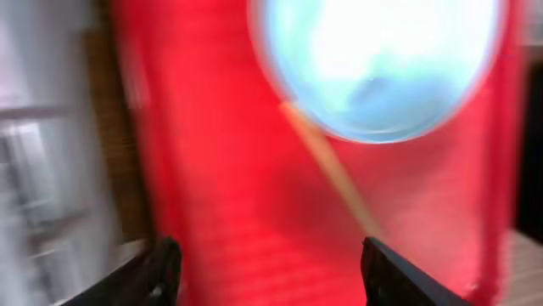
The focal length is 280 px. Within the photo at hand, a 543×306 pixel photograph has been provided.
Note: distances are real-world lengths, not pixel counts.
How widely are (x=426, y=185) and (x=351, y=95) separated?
11.2 centimetres

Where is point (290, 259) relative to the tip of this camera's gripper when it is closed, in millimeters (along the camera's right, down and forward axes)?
(16, 54, 134)

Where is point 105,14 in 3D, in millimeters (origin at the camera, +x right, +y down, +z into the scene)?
(-103, -86, 169)

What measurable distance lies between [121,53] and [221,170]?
0.329 feet

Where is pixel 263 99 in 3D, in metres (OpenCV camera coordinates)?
(-0.007, -0.040, 0.201)

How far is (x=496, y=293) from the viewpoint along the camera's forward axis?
0.878 ft

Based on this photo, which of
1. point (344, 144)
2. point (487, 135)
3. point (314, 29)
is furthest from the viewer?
point (487, 135)

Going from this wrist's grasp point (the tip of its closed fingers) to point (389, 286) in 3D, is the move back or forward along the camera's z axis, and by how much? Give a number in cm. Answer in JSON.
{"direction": "back", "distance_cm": 2.2}

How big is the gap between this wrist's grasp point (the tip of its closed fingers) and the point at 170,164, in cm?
12.6

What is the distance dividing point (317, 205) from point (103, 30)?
7.63 inches

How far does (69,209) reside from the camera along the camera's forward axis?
0.172 metres

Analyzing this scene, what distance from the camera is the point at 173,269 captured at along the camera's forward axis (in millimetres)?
89

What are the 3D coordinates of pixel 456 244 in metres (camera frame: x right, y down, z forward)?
(0.179, 0.088, 0.265)

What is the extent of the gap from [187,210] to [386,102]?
0.571 ft

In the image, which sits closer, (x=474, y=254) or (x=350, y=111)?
(x=350, y=111)

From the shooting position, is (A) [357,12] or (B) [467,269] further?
(B) [467,269]

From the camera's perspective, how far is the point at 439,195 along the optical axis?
0.251 m

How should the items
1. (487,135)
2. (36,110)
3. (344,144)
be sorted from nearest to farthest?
(36,110) < (344,144) < (487,135)

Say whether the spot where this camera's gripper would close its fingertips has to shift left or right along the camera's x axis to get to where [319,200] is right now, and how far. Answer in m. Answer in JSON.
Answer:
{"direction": "right", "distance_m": 0.039}

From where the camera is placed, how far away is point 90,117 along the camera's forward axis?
17.4 centimetres

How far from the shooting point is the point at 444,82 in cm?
21.6

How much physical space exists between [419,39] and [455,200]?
15.0cm

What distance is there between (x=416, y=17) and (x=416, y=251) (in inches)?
7.97

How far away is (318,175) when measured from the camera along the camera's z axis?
0.724 feet

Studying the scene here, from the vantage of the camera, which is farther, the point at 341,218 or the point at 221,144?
the point at 341,218

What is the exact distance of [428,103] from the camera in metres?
0.216

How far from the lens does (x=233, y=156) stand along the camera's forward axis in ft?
0.669
